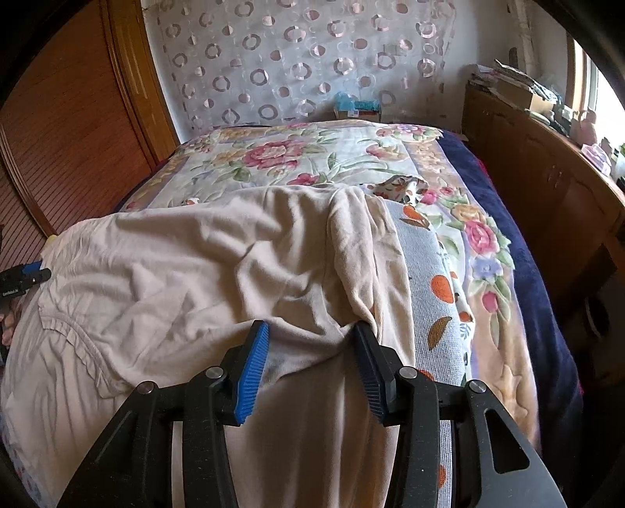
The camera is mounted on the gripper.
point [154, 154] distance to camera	98.7 cm
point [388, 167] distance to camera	80.1 cm
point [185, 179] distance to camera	88.5 cm
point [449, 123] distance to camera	138.8 cm
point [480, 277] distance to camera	48.7 cm
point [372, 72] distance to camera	124.6 cm
